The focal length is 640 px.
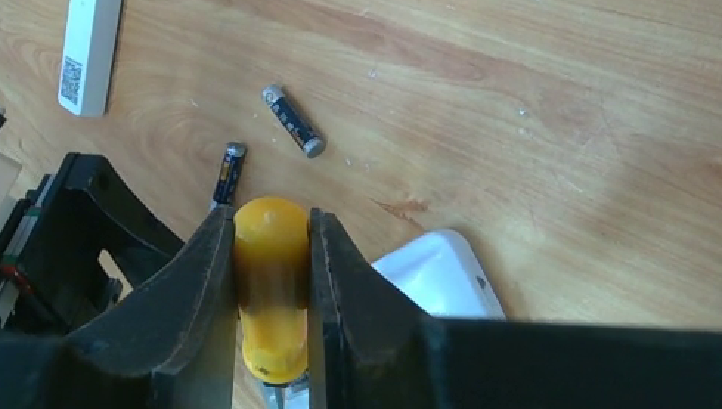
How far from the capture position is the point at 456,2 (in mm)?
245

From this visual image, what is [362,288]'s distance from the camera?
0.096m

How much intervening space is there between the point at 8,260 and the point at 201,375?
0.190 meters

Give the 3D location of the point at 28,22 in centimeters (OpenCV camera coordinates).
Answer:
(-27.3, -14.9, 47.9)

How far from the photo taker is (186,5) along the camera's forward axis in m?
0.348

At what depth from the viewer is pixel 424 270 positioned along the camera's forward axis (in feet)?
0.823

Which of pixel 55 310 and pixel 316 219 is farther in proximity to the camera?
pixel 55 310

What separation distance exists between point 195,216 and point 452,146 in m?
0.171

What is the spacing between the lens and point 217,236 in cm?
11.8

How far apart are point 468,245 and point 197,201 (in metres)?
0.172

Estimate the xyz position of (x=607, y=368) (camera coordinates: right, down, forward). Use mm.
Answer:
(13, 8, 36)

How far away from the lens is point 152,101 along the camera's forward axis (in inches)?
14.87

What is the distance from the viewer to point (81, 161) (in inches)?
10.14

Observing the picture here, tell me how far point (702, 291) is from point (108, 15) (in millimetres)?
350

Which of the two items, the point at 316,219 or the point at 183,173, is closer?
the point at 316,219

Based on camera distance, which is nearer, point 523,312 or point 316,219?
point 316,219

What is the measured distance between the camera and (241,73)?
1.065 feet

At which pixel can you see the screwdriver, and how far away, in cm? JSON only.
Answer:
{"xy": [272, 287], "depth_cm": 13.3}
